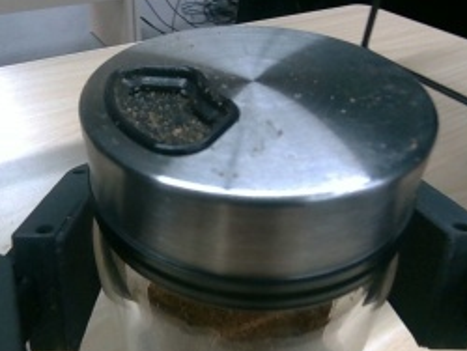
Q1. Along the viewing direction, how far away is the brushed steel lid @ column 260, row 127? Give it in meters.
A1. 0.067 m

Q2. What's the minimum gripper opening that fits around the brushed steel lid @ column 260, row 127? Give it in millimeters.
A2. 54 mm

